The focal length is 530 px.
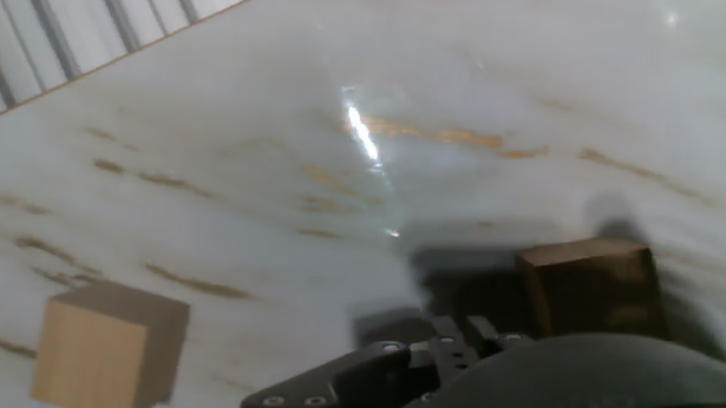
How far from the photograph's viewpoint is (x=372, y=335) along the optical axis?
0.343 meters

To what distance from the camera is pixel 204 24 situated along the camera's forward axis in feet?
1.119

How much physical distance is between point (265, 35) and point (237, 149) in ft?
0.241

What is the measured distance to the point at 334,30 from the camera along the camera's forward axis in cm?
33.5

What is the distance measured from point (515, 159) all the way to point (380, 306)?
125 millimetres

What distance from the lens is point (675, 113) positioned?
323mm

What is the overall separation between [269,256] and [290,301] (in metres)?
0.032

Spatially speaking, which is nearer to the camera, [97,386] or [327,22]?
[97,386]

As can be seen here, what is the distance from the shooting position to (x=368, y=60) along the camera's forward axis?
334 mm

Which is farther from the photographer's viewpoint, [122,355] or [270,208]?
[270,208]

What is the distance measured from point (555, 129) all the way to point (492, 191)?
0.054m

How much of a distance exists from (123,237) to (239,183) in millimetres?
84

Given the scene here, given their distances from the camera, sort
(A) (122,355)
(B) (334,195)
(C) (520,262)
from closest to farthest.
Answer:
(A) (122,355), (C) (520,262), (B) (334,195)

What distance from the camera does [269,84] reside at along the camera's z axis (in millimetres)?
340

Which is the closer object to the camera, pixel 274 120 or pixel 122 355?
pixel 122 355

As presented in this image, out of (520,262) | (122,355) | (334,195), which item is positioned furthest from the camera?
(334,195)

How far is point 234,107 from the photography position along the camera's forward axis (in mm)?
342

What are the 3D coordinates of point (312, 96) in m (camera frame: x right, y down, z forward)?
(-0.032, -0.068, 0.338)

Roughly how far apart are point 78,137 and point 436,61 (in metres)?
0.235

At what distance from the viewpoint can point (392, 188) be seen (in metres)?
0.337

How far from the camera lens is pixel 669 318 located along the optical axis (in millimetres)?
329

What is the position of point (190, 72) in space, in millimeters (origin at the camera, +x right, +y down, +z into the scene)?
(-110, -84, 343)

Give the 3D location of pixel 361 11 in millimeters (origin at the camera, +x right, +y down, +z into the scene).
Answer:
(-1, -120, 334)
